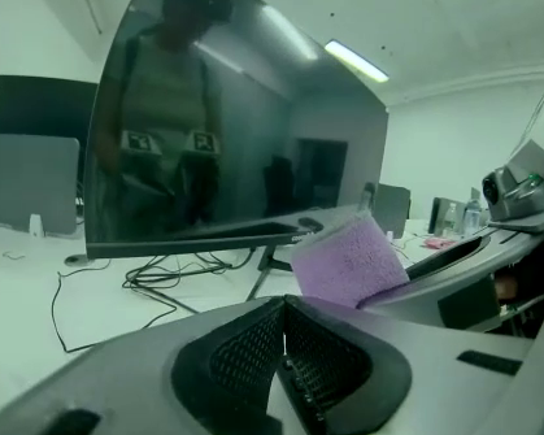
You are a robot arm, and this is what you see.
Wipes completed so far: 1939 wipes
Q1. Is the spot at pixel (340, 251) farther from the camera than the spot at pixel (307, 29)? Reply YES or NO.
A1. NO

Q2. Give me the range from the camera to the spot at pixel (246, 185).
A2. Close to 25.6 centimeters.

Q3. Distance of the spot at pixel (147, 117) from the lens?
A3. That's 16.3 centimeters.

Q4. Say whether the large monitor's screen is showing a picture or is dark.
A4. The large monitor's screen is dark, with only reflections visible on it.

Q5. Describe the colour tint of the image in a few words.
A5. A slight greenish tint.

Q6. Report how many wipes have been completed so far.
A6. So far, 1939 wipes have been completed.

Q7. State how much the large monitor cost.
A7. I can't tell the monitor's price from this photo.

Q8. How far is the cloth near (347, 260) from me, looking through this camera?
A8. The cloth near (347, 260) sits about 11.5 centimeters away.

